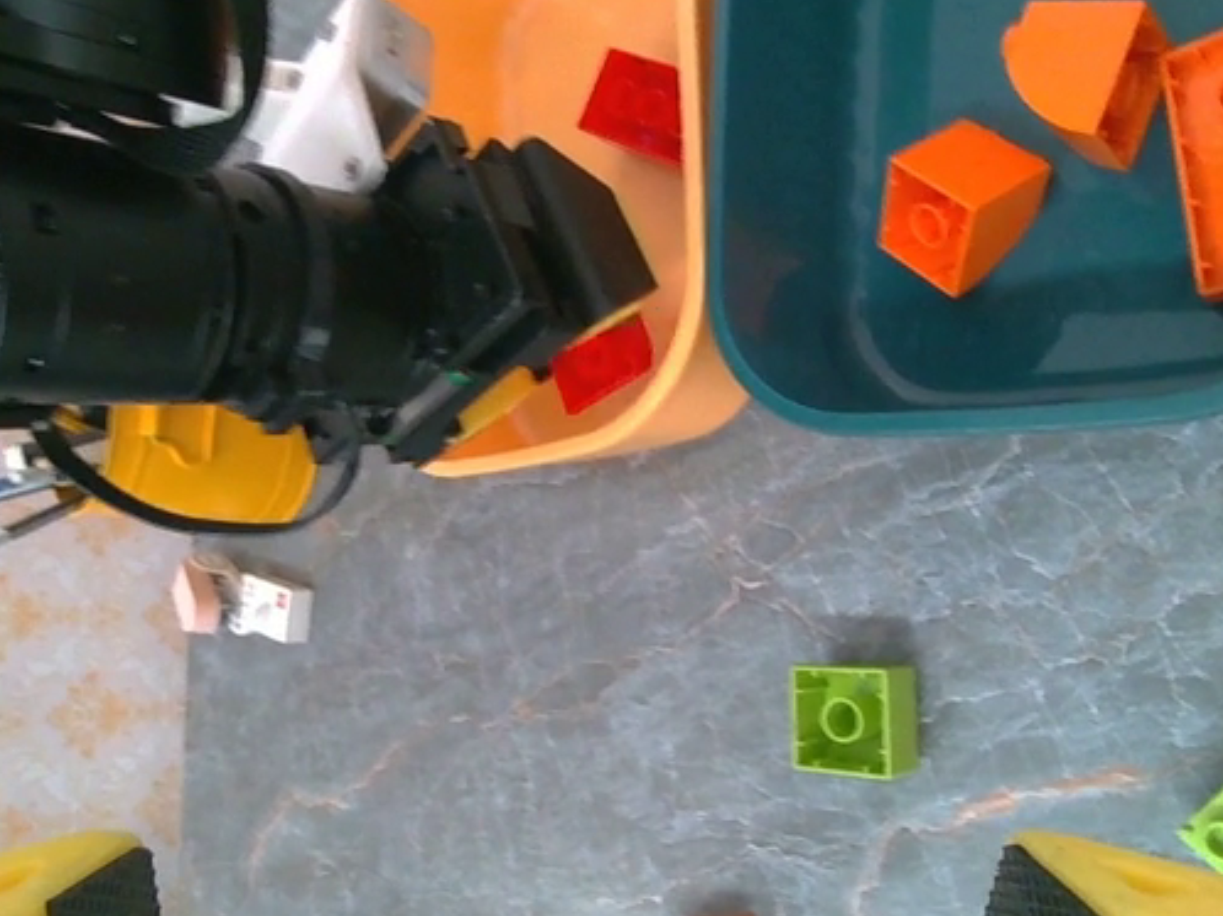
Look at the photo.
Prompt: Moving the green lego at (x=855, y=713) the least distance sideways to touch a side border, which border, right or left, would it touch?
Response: right

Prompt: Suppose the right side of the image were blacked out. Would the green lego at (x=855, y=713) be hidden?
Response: yes

